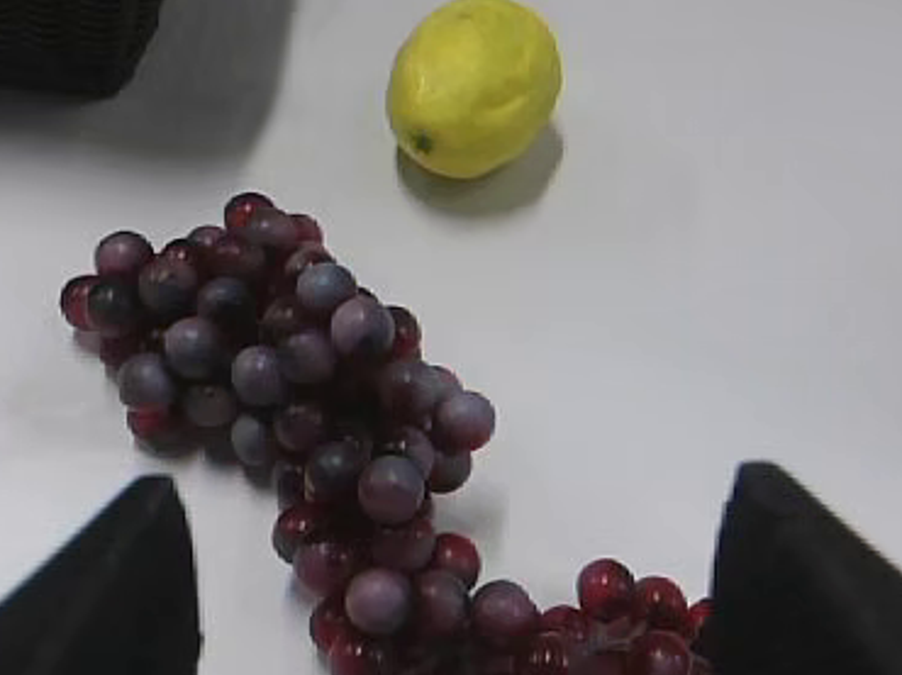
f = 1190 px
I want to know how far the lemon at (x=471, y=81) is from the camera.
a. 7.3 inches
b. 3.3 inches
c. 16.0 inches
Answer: c
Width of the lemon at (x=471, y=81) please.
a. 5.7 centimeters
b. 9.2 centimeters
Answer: a
